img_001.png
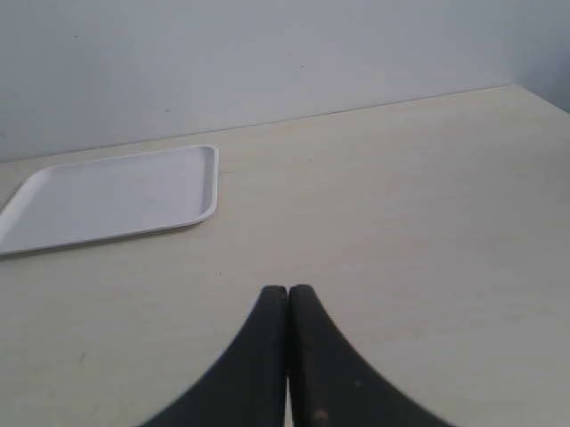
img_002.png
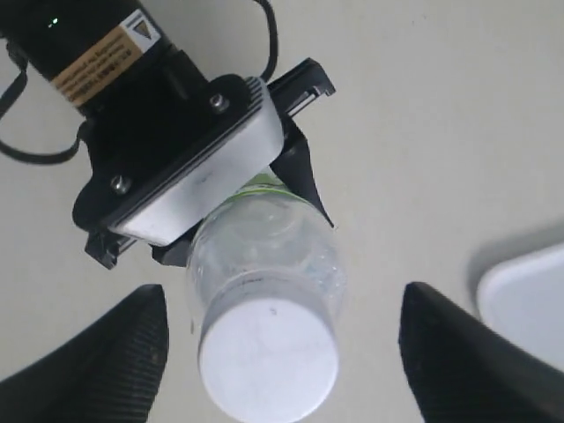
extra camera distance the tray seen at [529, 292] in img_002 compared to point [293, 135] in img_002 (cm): 14
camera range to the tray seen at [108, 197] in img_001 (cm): 55
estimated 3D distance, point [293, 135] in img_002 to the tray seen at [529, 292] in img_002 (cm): 27
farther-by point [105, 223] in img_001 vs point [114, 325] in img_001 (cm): 13
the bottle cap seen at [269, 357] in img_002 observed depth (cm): 12
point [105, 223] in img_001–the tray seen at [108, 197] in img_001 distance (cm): 6
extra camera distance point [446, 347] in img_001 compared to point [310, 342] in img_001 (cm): 23
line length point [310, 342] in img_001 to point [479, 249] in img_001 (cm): 35
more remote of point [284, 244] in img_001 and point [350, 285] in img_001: point [284, 244] in img_001
